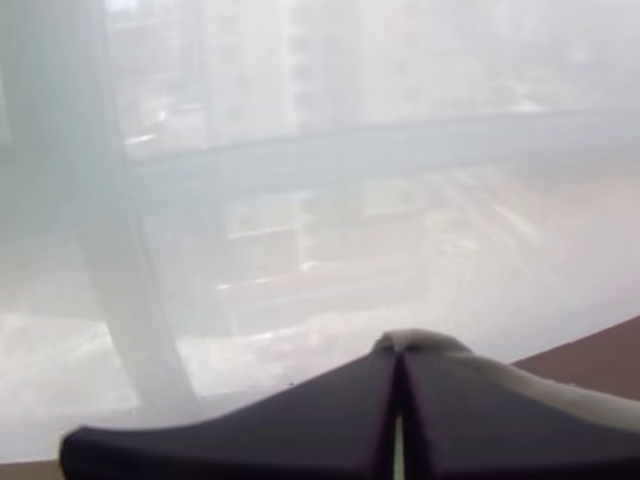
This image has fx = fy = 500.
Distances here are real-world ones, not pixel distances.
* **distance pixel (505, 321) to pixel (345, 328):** 28.4 centimeters
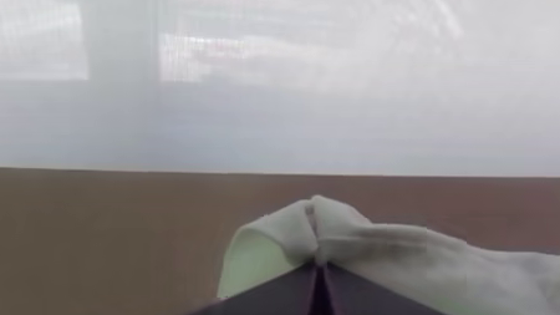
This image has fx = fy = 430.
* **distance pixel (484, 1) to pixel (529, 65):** 13.1 centimeters
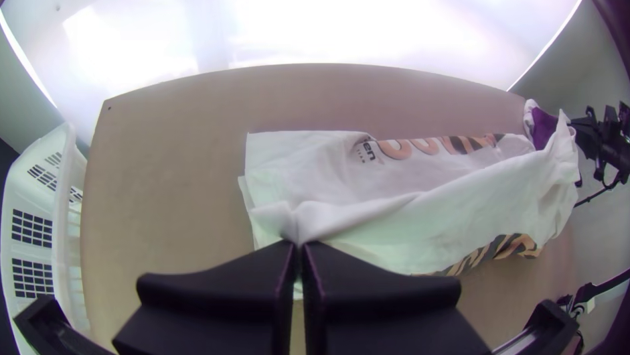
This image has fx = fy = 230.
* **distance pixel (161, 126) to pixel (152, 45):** 33.7 centimeters
